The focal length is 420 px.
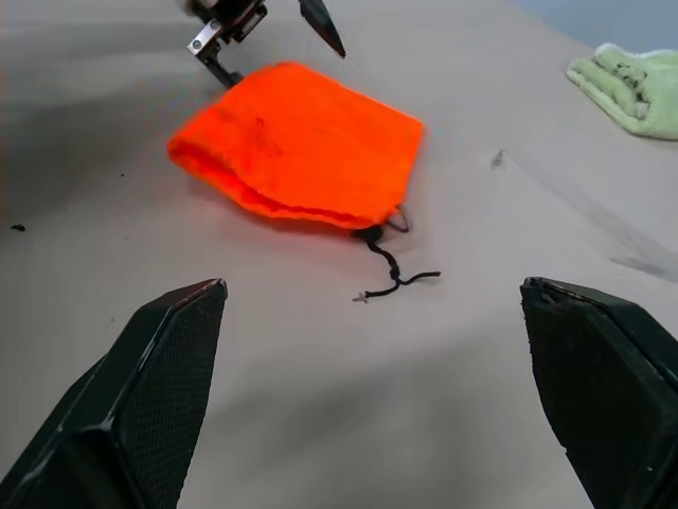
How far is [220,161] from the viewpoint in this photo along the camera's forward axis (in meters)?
0.26

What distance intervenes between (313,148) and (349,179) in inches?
1.44

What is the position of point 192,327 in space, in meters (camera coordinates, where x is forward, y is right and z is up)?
(0.081, -0.027, -0.014)

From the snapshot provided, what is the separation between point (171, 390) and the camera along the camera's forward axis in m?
0.07

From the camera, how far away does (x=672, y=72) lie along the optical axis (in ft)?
1.52

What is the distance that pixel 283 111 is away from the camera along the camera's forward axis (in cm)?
30.7

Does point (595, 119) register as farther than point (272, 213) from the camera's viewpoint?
Yes

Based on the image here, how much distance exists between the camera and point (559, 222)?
0.31m

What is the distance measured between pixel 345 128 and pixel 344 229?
92 millimetres

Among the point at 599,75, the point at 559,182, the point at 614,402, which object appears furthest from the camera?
the point at 599,75

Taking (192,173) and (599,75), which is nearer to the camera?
(192,173)

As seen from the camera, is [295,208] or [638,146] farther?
[638,146]

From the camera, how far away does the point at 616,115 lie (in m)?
0.45

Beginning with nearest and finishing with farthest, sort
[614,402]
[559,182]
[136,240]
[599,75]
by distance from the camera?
[614,402] → [136,240] → [559,182] → [599,75]

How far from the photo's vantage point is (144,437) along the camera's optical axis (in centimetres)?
6.2

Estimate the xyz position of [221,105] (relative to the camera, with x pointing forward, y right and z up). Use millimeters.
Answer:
(293, -79, 106)

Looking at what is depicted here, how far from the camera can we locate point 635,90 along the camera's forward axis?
0.45 metres

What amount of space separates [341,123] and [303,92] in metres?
0.04

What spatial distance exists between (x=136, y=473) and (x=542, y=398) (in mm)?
79

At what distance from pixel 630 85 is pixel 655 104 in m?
0.04

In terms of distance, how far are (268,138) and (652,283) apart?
278 mm

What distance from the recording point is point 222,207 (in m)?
0.27

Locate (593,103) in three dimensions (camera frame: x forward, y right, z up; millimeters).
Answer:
(485, 308, 180)
